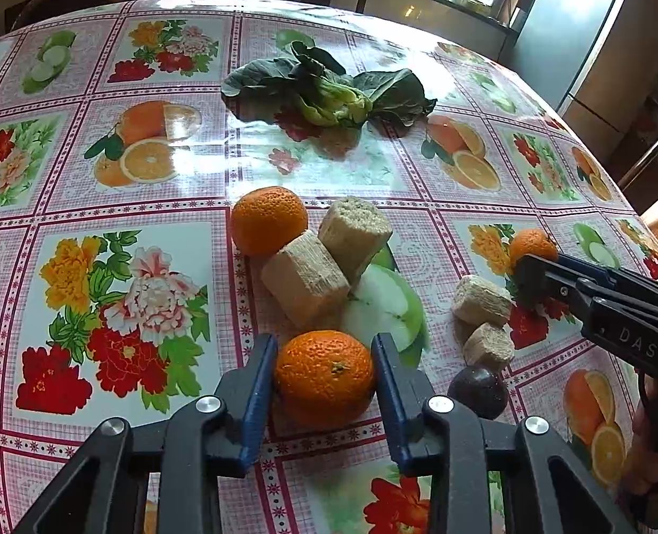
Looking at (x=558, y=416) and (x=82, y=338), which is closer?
(x=82, y=338)

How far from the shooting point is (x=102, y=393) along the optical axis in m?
0.101

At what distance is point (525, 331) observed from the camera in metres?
0.170

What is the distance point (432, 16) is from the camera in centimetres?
116.1

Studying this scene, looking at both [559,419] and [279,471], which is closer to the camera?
[279,471]

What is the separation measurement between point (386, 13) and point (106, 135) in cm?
147.0

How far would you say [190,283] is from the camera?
0.139 m

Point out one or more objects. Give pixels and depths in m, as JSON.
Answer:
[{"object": "orange", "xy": [325, 377], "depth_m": 0.099}, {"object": "dark round fruit", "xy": [478, 391], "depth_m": 0.119}, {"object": "table", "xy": [74, 282], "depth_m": 0.122}]

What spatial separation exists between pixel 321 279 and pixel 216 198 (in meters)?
0.085

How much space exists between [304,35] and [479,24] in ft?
5.070

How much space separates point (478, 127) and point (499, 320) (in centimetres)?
22.9

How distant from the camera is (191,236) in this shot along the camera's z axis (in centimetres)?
15.3

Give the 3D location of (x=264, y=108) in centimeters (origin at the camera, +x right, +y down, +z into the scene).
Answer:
(-4.9, -11.9, 22.4)

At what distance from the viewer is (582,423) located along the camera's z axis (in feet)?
0.456

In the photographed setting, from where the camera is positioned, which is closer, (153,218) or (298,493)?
(298,493)

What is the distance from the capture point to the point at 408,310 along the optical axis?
16.0 cm

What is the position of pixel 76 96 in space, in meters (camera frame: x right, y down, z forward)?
(-0.206, -0.138, 0.180)

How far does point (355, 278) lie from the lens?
0.159 metres
